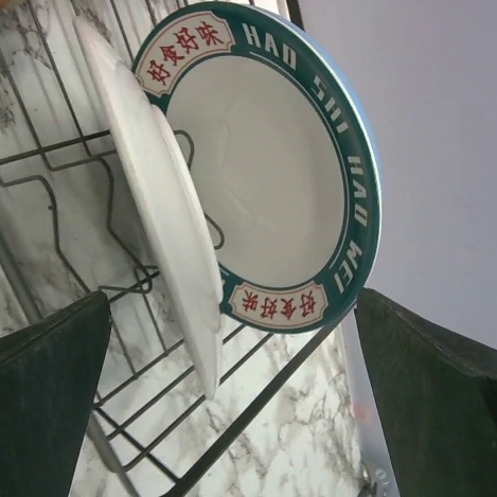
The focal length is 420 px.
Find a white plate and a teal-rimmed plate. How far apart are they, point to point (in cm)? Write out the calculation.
White plate: pixel (166, 200), depth ≈ 15.6 cm
Teal-rimmed plate: pixel (284, 165), depth ≈ 23.4 cm
Gap across the image ≈ 5.8 cm
Depth gap = 23.4 - 15.6 = 7.8 cm
Straight-line distance = √(gap across the image² + depth gap²) = √(5.8² + 7.8²) = 9.7 cm
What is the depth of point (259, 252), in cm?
27.5
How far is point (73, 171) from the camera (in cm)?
29.2
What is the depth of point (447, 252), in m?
0.452
